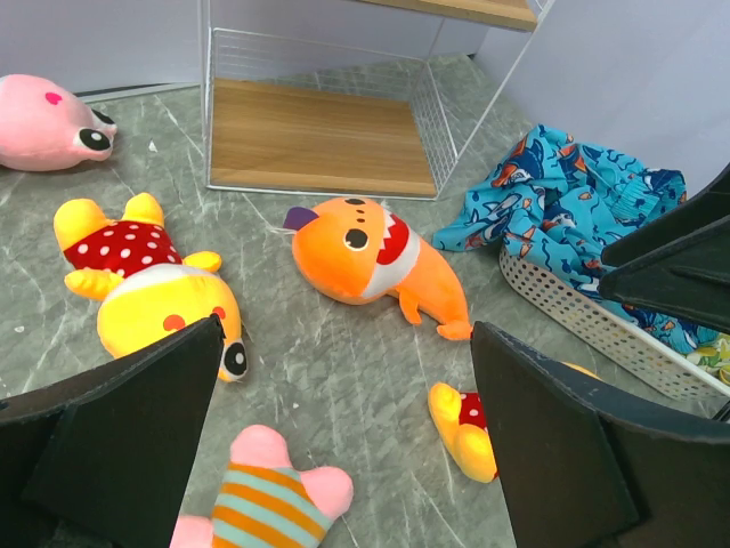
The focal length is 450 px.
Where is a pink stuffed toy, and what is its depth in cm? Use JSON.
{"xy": [51, 131], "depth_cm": 42.8}
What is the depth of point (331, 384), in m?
0.444
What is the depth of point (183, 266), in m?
0.384
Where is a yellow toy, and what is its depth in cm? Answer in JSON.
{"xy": [457, 413], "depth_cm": 41.7}
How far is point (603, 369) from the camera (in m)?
0.541
